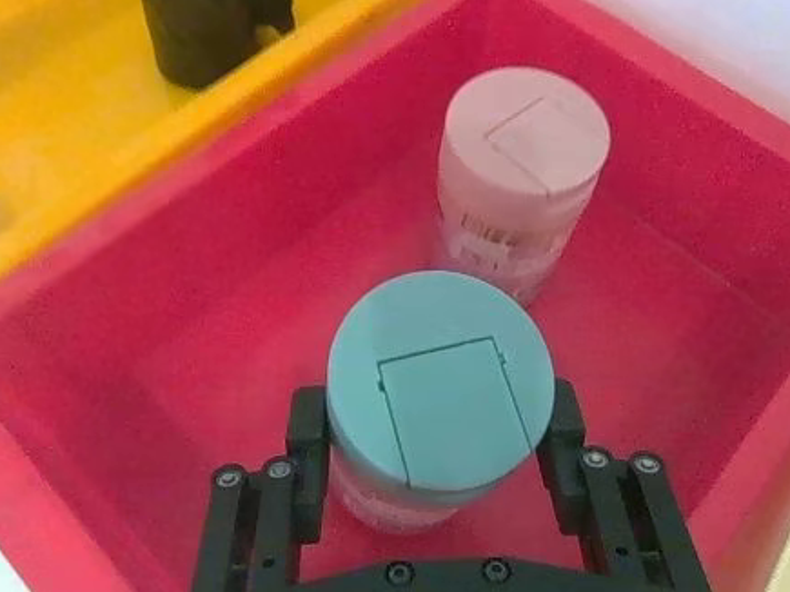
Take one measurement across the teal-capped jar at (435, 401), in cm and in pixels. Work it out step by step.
True span ≈ 4.8 cm
Edge pixels: (409, 493), (471, 276)
Apparent span = √((471 − 409)² + (493 − 276)²) = 226 px
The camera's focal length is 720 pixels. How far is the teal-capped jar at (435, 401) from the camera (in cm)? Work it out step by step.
Distance = focal length × true span ÷ apparent span = 720 × 4.8 ÷ 226 = 15.3 cm
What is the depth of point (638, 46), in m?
0.251
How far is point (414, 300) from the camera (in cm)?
15.7
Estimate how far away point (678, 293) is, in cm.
27.2
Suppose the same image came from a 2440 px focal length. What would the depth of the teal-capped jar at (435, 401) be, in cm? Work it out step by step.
Distance = focal length × true span ÷ apparent span = 2440 × 4.8 ÷ 226 = 51.8 cm
